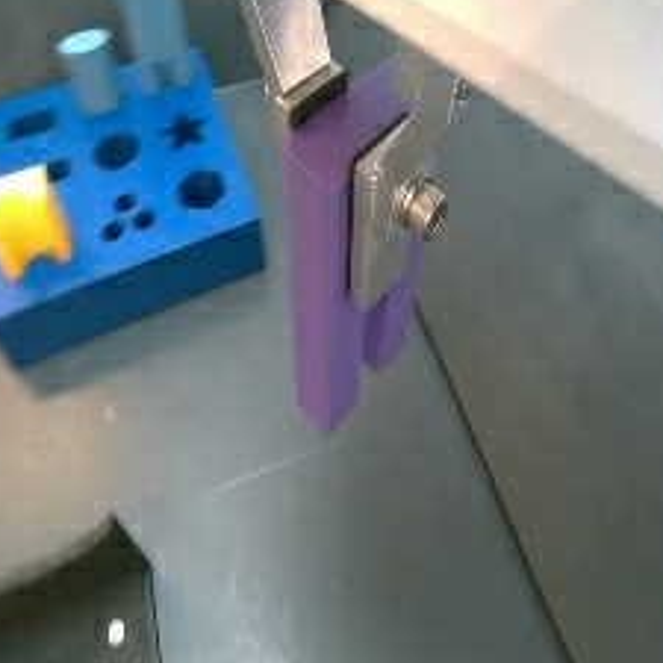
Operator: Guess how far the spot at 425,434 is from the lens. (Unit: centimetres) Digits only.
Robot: 36.8
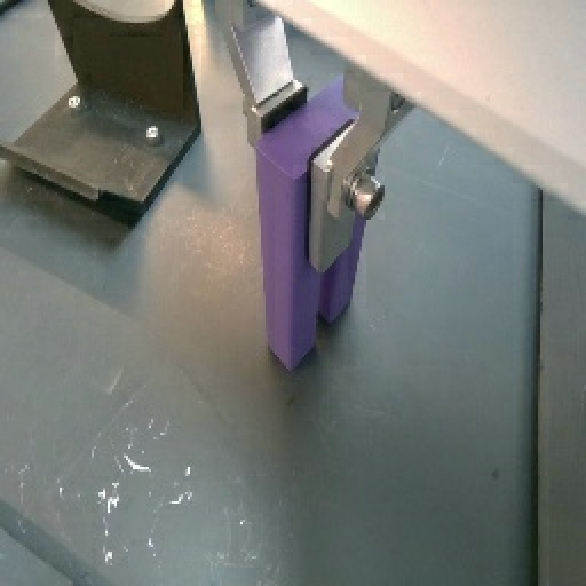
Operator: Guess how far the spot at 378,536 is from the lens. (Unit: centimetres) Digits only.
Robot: 15.8
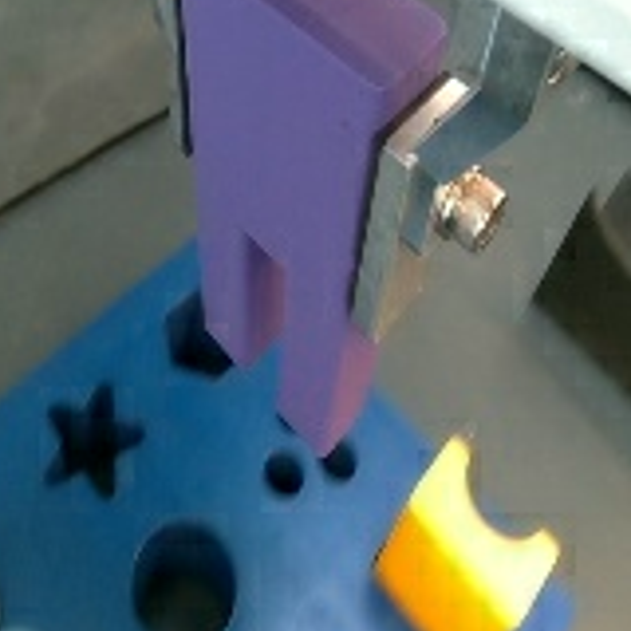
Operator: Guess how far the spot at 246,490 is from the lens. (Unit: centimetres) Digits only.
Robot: 27.3
